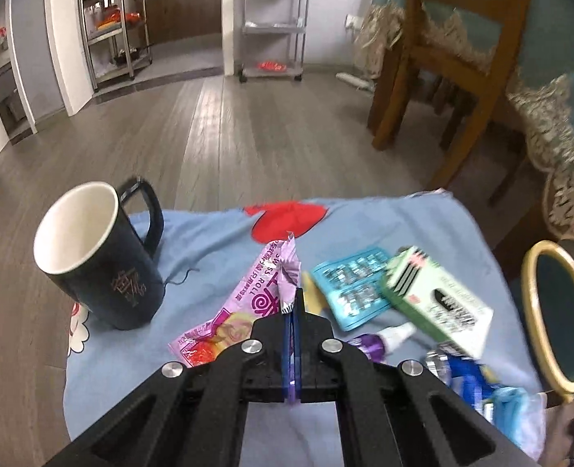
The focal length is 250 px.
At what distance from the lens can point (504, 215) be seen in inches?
26.60

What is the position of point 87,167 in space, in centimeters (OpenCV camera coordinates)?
(-77.1, -25.6, 72.6)

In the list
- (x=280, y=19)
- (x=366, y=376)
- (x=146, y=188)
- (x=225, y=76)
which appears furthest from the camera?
(x=225, y=76)

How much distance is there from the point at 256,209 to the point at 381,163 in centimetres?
64.2

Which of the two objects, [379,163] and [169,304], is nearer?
[169,304]

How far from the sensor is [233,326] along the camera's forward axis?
0.414ft

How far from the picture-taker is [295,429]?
156mm

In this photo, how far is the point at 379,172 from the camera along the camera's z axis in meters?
0.738

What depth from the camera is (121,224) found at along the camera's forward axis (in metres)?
0.141

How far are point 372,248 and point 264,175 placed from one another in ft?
1.620

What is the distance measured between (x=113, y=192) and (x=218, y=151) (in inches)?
26.16

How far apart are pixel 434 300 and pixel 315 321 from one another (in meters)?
0.170

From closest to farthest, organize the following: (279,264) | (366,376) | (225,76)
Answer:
(366,376) → (279,264) → (225,76)

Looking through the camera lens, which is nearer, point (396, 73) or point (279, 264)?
point (279, 264)

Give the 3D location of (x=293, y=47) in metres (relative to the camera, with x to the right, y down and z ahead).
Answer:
(0.031, -1.078, 1.177)

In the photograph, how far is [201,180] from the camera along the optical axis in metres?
0.673

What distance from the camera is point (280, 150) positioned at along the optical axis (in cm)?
77.5

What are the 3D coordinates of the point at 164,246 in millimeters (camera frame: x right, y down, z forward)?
(-125, 12, 236)

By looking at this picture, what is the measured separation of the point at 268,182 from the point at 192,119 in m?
0.521

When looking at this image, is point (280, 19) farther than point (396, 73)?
Yes

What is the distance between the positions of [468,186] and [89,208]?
1.030 meters

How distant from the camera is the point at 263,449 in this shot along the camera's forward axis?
14.2 cm

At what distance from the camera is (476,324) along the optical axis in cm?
18.9
